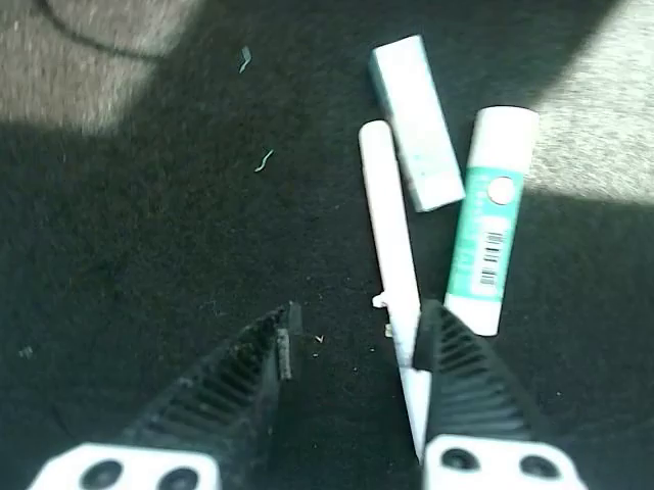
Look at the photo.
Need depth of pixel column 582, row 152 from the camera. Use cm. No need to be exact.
Depth: 19 centimeters.
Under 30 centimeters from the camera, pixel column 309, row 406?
yes
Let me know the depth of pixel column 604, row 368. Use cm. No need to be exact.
The depth is 19 centimeters.
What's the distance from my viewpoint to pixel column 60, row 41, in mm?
Maybe 185 millimeters.
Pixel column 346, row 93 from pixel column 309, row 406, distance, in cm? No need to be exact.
Roughly 13 centimeters in a straight line.
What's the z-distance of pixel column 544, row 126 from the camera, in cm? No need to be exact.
18 centimeters from the camera.
